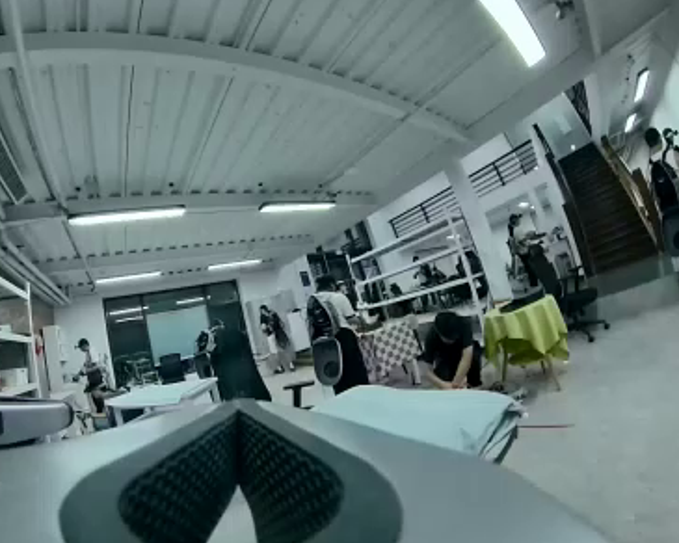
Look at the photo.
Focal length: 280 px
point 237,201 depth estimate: 336.7 cm
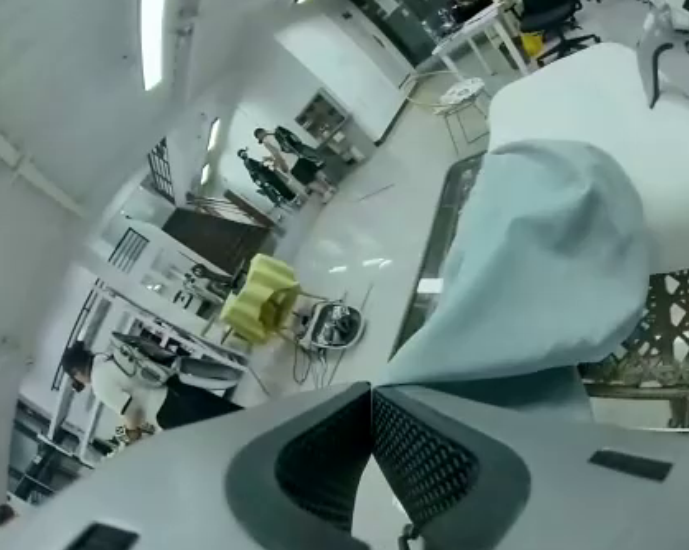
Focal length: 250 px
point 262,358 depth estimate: 270.5 cm
